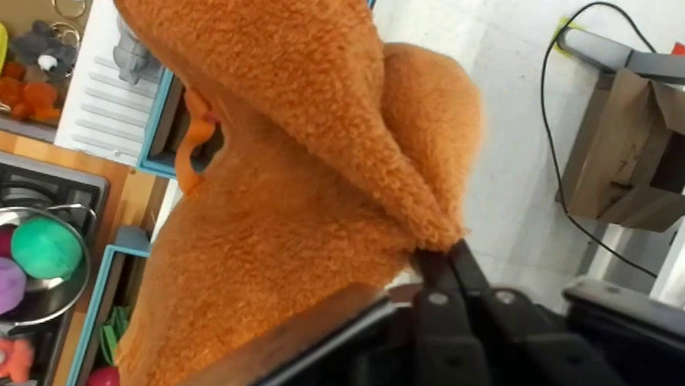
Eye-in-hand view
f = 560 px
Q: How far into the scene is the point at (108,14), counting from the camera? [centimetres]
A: approximately 60.5 centimetres
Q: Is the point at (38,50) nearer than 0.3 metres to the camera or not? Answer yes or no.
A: no
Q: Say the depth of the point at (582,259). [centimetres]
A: approximately 189.8 centimetres
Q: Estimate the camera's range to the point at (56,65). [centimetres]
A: approximately 66.0 centimetres
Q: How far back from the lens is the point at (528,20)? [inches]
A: approximately 61.6 inches
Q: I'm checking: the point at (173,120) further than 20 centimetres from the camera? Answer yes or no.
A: yes
